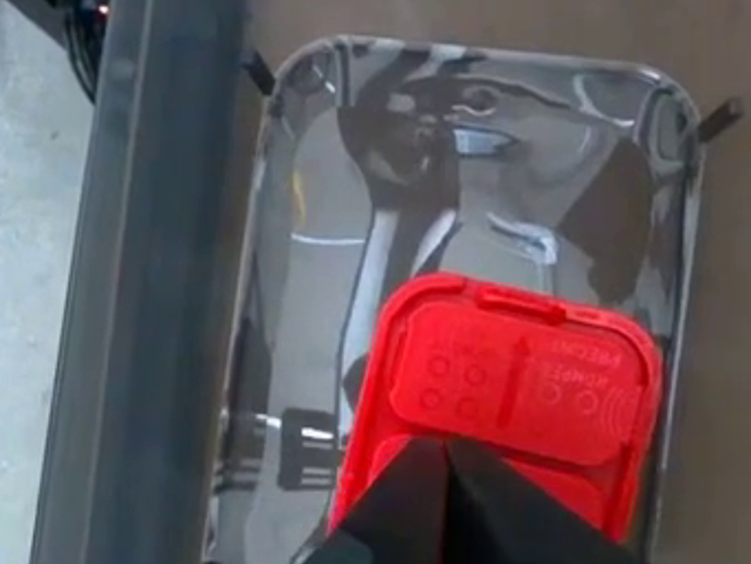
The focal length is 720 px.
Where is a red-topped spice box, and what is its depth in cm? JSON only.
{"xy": [516, 424], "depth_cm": 11.6}
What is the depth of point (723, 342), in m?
0.196
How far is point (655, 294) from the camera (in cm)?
19.7
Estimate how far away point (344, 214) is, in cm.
20.5
